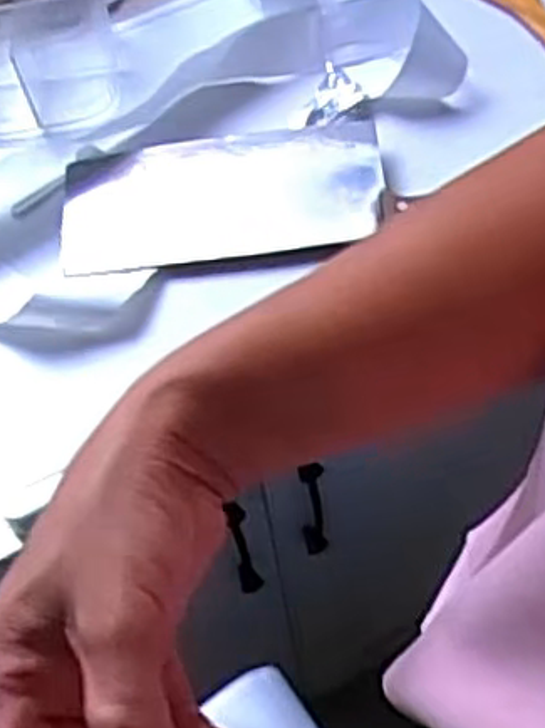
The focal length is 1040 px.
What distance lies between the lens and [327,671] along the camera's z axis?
119.8 cm

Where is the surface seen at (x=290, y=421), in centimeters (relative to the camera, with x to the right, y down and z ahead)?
(0.6, 1.9, 35.3)

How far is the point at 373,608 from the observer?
119.7cm

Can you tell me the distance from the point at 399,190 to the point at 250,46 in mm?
178

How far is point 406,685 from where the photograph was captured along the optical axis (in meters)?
0.36

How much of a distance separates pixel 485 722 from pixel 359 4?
619mm

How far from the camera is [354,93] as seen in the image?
778 millimetres

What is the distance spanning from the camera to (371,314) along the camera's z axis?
356mm

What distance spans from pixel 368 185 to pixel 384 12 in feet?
0.54

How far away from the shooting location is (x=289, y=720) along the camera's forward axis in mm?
449

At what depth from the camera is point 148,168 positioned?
740 millimetres

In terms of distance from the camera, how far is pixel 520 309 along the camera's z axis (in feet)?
1.16

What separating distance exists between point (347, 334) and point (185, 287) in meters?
0.35

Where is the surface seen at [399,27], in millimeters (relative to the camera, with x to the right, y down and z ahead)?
(100, -263, 804)

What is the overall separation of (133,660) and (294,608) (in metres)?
0.90

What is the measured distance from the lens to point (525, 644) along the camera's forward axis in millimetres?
296

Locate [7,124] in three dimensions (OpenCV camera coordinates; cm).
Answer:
(-20.2, -18.3, 79.2)
